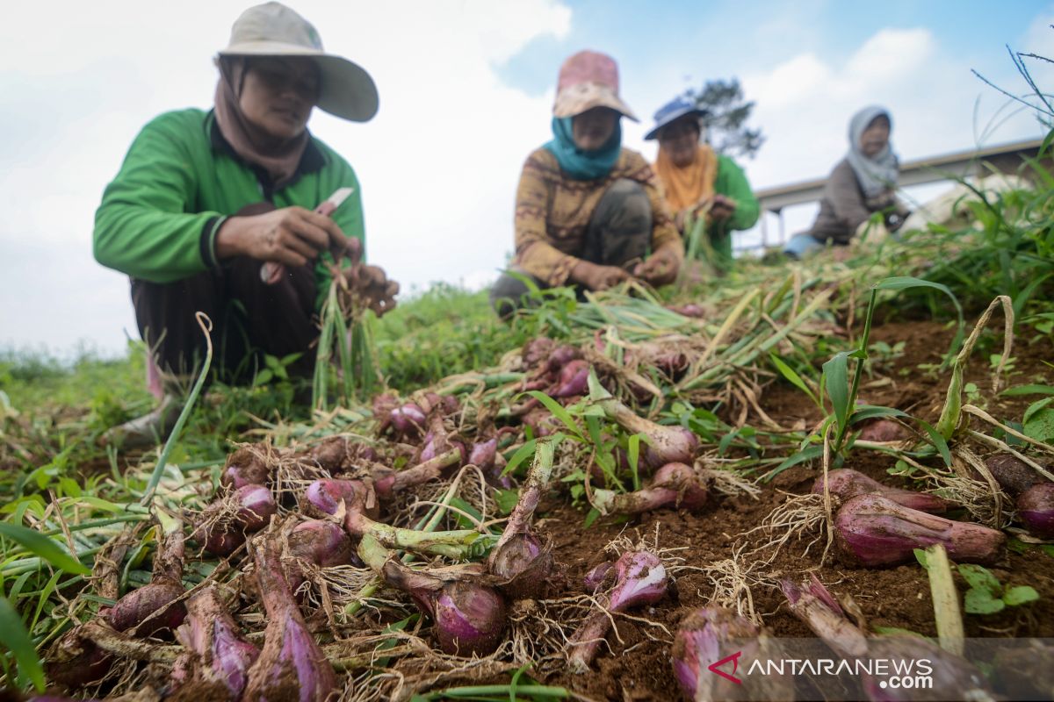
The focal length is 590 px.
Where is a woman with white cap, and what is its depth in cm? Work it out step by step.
Location: (587, 196)
Edge pixels: (583, 288), (595, 53)
Size in the image = sqrt((595 - 583)**2 + (288 - 53)**2) = 235 px
True size ~ 79.5 cm
Distance from the camera = focal length * true size / size in the image = 590 * 79.5 / 235 = 199.6 cm
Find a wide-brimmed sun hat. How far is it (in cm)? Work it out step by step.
Location: (588, 85)
Edge pixels: (557, 85), (617, 86)
Size in the image = sqrt((617 - 557)**2 + (86 - 85)**2) = 60 px
True size ~ 20.5 cm
Distance from the camera = focal length * true size / size in the image = 590 * 20.5 / 60 = 201.6 cm
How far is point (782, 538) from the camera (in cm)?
69.0
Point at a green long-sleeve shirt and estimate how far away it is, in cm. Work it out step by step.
Location: (201, 198)
Edge pixels: (96, 211), (357, 179)
Size in the image = sqrt((357 - 96)**2 + (211 - 179)**2) = 263 px
True size ~ 61.1 cm
Distance from the camera = focal length * true size / size in the image = 590 * 61.1 / 263 = 137.1 cm
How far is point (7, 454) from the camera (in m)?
1.278
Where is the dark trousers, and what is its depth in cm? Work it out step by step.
Location: (231, 318)
Edge pixels: (136, 320), (313, 318)
Size in the image = sqrt((313 - 136)**2 + (320 - 318)**2) = 177 px
True size ~ 44.3 cm
Distance from the camera = focal length * true size / size in the image = 590 * 44.3 / 177 = 147.7 cm
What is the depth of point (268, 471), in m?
0.805
